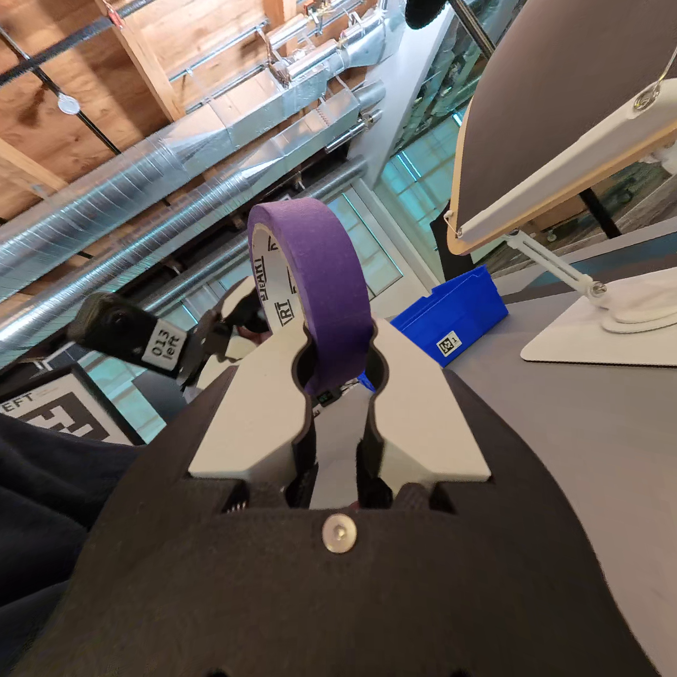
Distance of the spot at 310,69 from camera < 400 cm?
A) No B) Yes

B

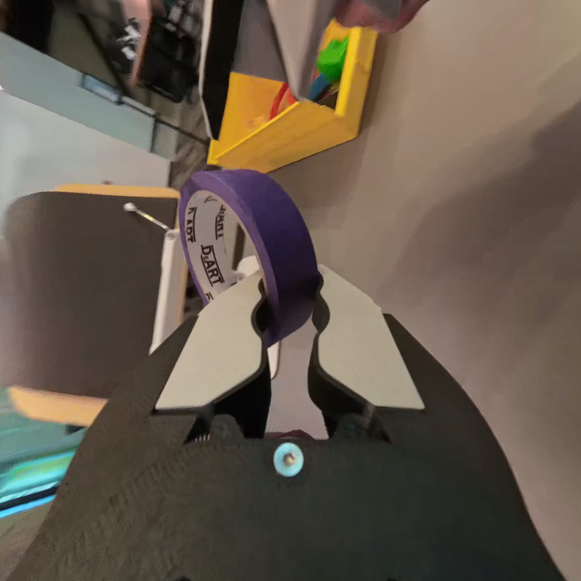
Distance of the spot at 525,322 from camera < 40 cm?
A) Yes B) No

A

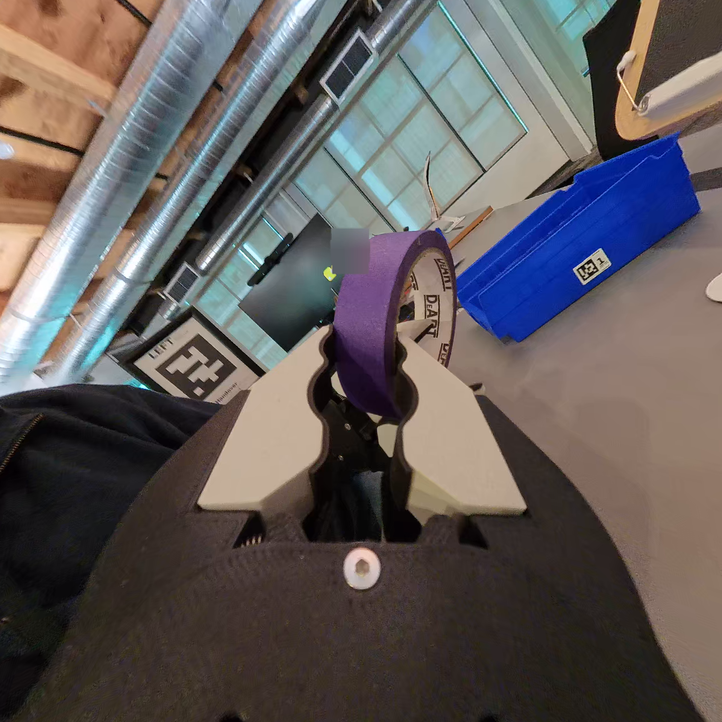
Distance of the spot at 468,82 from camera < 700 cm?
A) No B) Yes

B

